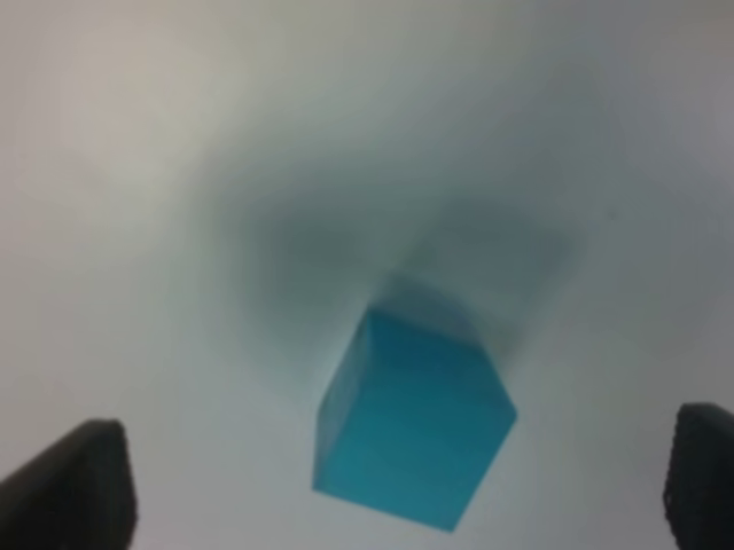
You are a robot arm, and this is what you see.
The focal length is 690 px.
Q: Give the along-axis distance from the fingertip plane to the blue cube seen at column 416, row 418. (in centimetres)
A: Roughly 3.8 cm ahead of the tips.
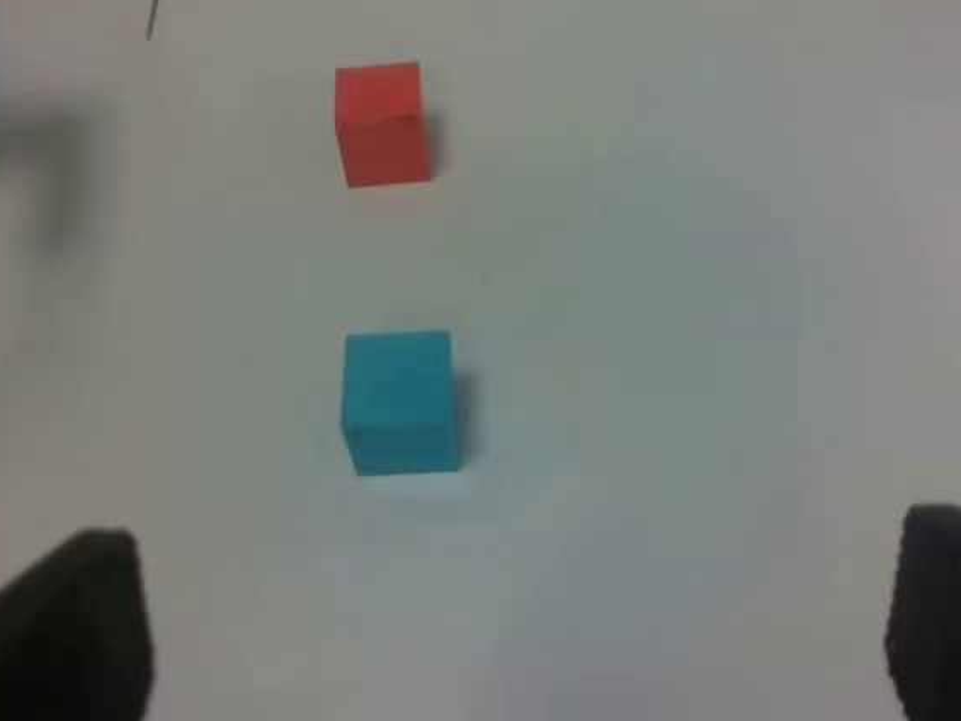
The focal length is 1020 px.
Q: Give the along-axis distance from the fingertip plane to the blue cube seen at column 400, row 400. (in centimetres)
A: Roughly 22.9 cm ahead of the tips.
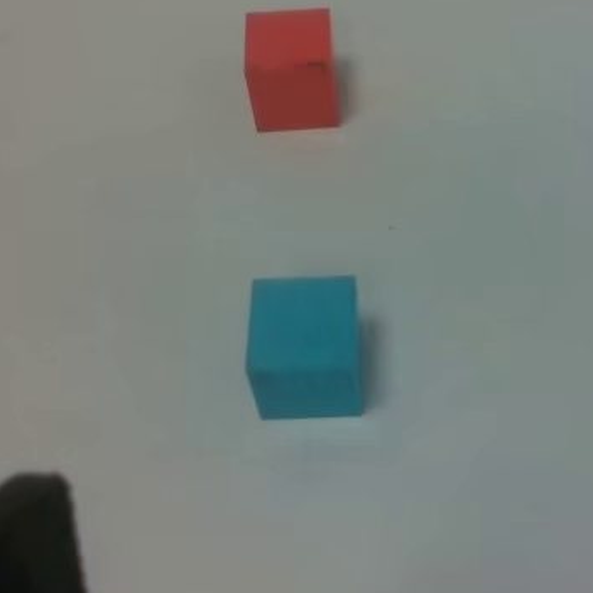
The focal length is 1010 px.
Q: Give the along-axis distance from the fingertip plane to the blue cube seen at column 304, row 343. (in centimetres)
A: Roughly 22.8 cm ahead of the tips.
